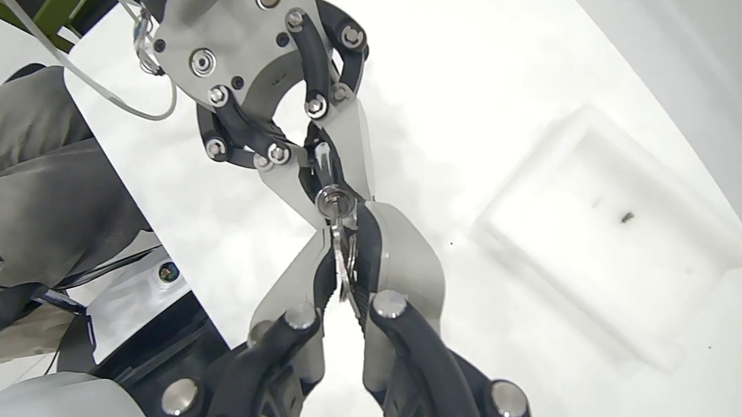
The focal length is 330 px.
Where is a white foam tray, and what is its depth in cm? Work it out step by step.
Position in the image: (620, 236)
Opposite edges: (558, 311), (675, 172)
Apparent size = sqrt((675 - 558)**2 + (311 - 172)**2) = 182 px
True size ~ 19.1 cm
Depth = focal length * true size / apparent size = 330 * 19.1 / 182 = 34.6 cm
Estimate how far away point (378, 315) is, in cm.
8.6
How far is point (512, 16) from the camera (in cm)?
37.8
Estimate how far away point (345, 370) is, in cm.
40.3
